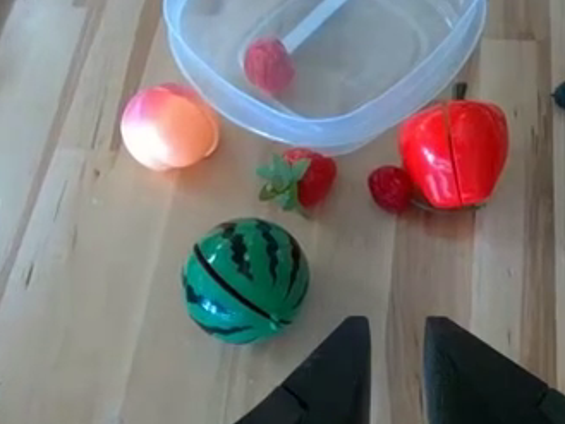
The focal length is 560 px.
the depth at the glowing peach-coloured ball near [170, 122]? Roughly is fine. Tell me briefly.
Close to 309 millimetres.
Not the length, the width: how wide is the striped green ball near [246, 270]? Roughly is fine. Tell me briefly.
Looks like 58 millimetres.
width check, the glowing peach-coloured ball near [170, 122] vs 30 millimetres: is it wider
Reply YES or NO.
YES
The strawberry near [301, 172] — how wide is it in reality? Roughly is fine. Tell me briefly.
Best guess: 38 millimetres.
